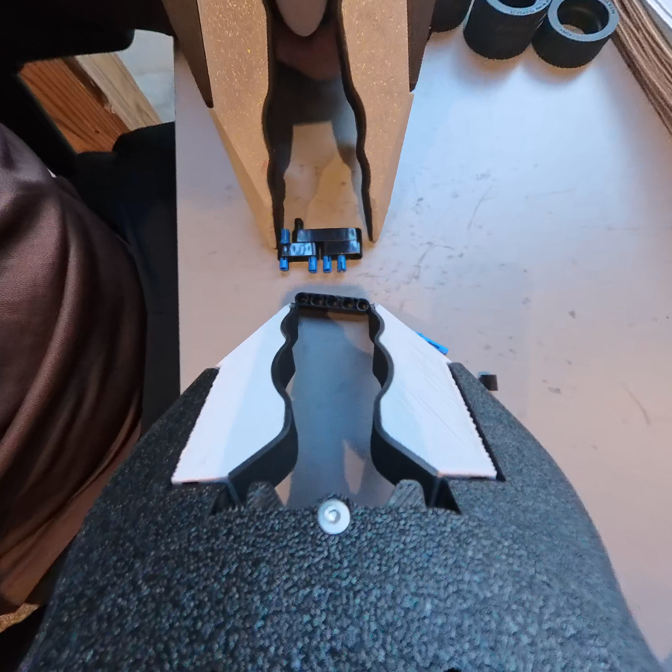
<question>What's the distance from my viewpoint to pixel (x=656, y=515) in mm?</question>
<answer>130 mm</answer>
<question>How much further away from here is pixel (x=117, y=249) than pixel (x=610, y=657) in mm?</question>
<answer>209 mm</answer>
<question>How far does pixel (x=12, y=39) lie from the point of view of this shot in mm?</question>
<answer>223 mm</answer>
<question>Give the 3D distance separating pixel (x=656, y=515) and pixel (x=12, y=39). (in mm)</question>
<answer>522 mm</answer>
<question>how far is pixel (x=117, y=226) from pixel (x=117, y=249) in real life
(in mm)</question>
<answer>38 mm</answer>
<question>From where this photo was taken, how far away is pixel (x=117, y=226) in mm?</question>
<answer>268 mm</answer>
